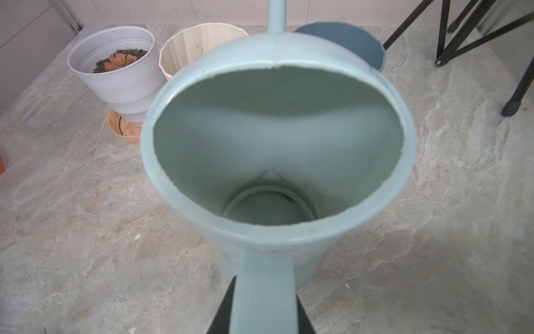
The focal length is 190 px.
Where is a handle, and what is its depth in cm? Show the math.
Position in the image: (264, 305)
Endpoints: (234, 291), (295, 291)
Apparent size = 295 - 234 = 61 px
Actual size: about 1.8 cm
Depth = focal length * actual size / apparent size = 190 * 1.8 / 61 = 5.6 cm
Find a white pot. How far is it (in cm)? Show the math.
Position in the image: (126, 87)
Endpoints: (97, 96), (154, 38)
Apparent size = sqrt((154 - 97)^2 + (96 - 38)^2) = 81 px
Actual size: about 12.1 cm
Depth = focal length * actual size / apparent size = 190 * 12.1 / 81 = 28.4 cm
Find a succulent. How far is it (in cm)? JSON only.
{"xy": [121, 60], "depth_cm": 31.1}
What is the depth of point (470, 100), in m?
0.364
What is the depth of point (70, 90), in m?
0.452
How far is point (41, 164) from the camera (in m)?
0.353
